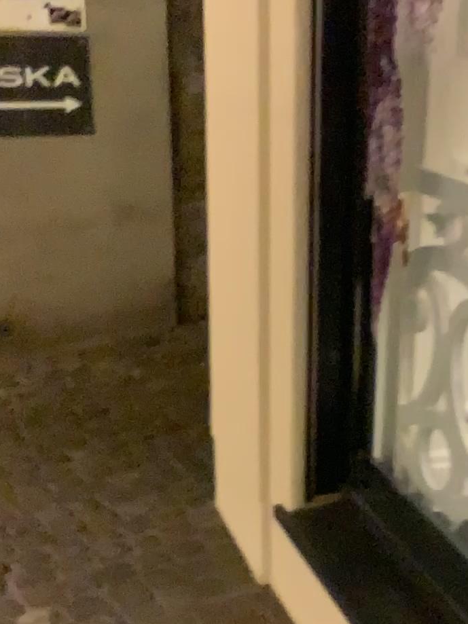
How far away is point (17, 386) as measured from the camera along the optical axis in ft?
14.5

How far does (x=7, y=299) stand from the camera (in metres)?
4.85

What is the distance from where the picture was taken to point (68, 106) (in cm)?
474

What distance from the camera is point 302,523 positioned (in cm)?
246

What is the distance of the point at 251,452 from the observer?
2.73 m

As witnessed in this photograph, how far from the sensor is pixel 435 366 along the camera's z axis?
2.37m

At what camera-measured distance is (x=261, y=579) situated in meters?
2.75

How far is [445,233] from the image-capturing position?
215 cm

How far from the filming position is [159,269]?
5.03 meters

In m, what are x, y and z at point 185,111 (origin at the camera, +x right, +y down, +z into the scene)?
(-0.21, -0.89, 5.00)
